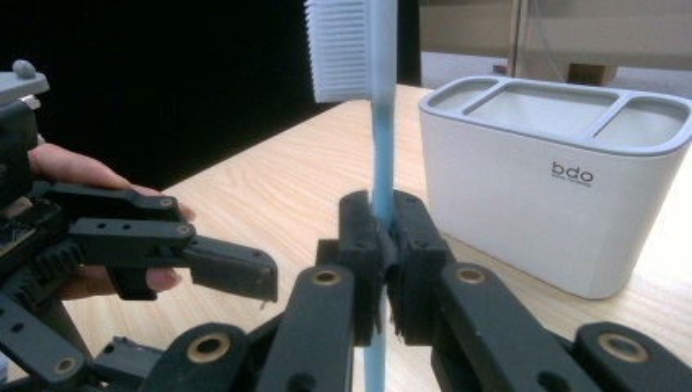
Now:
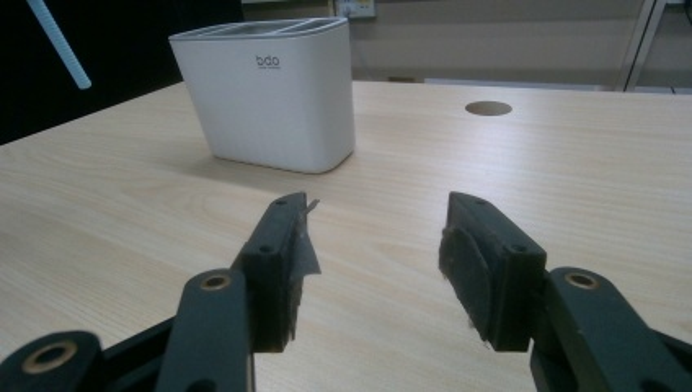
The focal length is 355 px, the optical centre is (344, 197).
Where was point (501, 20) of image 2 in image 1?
out of view
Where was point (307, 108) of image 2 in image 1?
[612, 237]
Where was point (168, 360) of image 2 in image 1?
on the gripper
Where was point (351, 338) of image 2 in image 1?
out of view
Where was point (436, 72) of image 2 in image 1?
[651, 61]
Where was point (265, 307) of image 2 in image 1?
on the gripper
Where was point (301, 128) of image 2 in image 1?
[588, 253]
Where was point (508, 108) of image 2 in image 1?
out of view
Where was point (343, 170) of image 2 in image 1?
[624, 301]
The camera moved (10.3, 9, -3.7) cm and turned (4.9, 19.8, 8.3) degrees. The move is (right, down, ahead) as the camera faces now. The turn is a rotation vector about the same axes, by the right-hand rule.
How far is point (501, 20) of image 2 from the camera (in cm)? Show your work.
Same point in image 1: out of view, so can't triangulate
Depth by eye ~ 135.2 cm
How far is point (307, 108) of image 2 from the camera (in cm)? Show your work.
Same point in image 1: (612, 237)
Lens distortion: small
Corrected for the turn = (612, 237) rotated by (-4.9, -19.8, -8.3) degrees = (460, 234)
Shift in x = 460 - 307 = 153 px
Pixels from centre = 460 - 344 = 116 px
Depth = (focal length * move right - pixels from centre * move ahead) / shift = (355 * 10.3 - 116 * (-3.7)) / 153 = (3656.5 - (-429.2)) / 153 = 4085.7 / 153 = 26.7 cm
